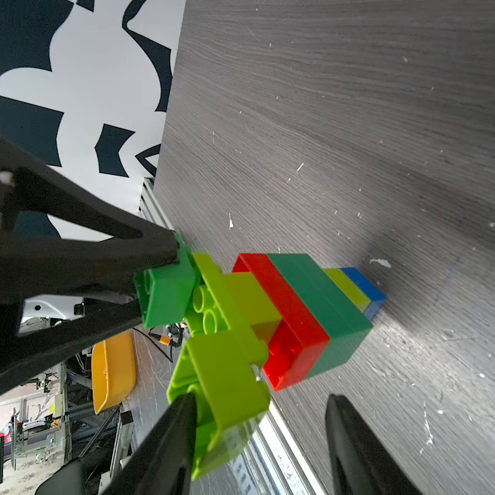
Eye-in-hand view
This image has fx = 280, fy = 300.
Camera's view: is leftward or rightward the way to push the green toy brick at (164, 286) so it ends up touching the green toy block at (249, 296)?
rightward
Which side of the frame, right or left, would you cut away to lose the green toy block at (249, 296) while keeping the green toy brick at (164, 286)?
right
